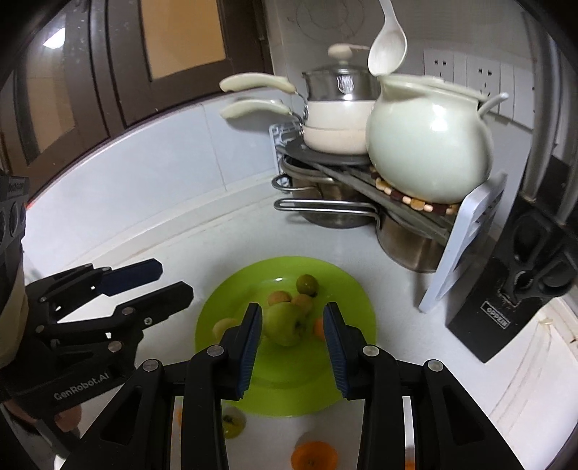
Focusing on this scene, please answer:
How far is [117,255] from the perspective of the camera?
0.392m

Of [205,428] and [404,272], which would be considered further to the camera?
[404,272]

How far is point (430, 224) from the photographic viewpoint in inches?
7.30

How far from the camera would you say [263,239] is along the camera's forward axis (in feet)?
1.306

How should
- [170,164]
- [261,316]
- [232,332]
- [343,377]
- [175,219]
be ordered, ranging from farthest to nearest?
[175,219] > [170,164] > [261,316] > [232,332] > [343,377]

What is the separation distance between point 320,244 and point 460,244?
0.239 m

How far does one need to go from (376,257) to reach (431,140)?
0.705 feet

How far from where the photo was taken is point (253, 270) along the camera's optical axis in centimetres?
31.8

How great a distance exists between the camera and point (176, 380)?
0.061m

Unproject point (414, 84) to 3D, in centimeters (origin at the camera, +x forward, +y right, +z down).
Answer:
(12.8, 10.2, -13.7)

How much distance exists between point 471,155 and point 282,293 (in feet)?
0.847

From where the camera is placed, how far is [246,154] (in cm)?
43.9

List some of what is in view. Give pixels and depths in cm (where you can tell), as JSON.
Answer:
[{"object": "green apple", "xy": [285, 324], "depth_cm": 21.9}, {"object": "small dark green fruit", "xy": [307, 285], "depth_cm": 27.6}, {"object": "small orange", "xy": [319, 328]}, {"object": "lime green plate", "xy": [347, 289], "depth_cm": 27.4}]

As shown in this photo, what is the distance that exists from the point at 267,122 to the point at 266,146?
0.054 meters

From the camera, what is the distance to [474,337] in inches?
7.10

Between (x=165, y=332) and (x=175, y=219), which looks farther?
(x=175, y=219)

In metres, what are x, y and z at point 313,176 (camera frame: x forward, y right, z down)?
(0.327, 0.031, -0.109)

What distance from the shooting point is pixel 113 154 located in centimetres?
29.5
